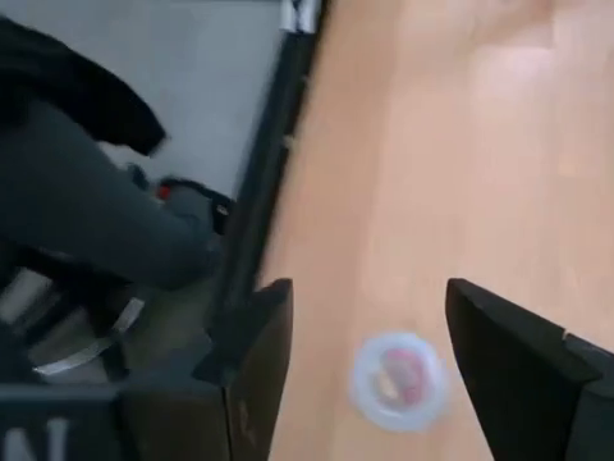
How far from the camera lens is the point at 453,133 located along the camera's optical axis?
0.23 metres

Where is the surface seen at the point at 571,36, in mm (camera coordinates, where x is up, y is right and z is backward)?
(120, 163, -244)

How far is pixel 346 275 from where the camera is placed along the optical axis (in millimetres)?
213

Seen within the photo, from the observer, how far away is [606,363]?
0.201 ft

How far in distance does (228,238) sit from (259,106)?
0.09 metres

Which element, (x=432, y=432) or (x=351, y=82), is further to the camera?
(x=351, y=82)

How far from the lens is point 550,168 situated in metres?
0.21

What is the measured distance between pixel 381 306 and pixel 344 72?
0.496 ft

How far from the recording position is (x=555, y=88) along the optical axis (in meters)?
0.23

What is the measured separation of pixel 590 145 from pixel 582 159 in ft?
0.03

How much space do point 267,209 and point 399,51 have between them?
13.3 cm

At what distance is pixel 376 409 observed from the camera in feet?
0.61

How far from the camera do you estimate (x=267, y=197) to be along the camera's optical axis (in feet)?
0.77

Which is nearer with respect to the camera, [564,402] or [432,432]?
[564,402]

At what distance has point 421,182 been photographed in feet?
0.74

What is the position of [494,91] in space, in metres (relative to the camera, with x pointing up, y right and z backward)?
(0.082, 0.111, -0.239)

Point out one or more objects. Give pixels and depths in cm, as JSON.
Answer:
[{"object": "white cap", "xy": [398, 382], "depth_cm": 18.7}, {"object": "black frame rail", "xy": [265, 167], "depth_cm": 24.2}]

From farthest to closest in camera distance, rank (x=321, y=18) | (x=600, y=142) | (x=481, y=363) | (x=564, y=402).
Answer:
(x=321, y=18) → (x=600, y=142) → (x=481, y=363) → (x=564, y=402)
